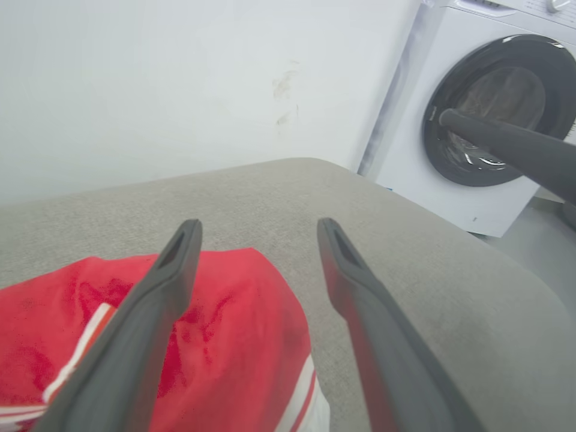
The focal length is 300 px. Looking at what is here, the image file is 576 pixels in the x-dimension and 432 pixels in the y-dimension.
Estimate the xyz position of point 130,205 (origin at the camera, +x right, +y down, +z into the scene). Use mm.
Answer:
(-190, -13, 340)

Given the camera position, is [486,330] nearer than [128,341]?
No

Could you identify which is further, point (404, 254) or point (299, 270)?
point (404, 254)

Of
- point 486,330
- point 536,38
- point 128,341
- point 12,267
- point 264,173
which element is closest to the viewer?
point 128,341

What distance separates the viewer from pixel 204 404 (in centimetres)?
11.8

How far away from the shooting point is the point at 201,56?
1.753ft

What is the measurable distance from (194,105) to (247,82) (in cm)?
13.5

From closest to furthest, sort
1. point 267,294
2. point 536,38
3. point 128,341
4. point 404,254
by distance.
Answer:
point 128,341 → point 267,294 → point 404,254 → point 536,38

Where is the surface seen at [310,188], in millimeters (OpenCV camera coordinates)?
(37, -47, 496)

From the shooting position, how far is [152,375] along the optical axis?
64mm

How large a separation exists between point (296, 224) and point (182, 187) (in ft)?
0.561

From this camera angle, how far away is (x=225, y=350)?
134mm

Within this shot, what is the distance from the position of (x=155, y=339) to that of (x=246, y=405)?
82mm

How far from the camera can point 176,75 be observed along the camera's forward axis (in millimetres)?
519

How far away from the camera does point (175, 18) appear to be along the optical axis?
472 millimetres

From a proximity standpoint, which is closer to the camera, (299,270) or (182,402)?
(182,402)

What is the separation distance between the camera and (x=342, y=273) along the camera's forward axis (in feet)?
0.264

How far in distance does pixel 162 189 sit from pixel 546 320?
507 mm

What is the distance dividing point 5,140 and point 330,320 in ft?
1.719

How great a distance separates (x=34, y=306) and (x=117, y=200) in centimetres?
21.4

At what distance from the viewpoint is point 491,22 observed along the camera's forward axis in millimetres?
669

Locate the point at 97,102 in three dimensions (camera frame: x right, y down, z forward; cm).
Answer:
(-31.7, -18.9, 45.6)

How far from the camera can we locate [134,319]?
0.065 meters
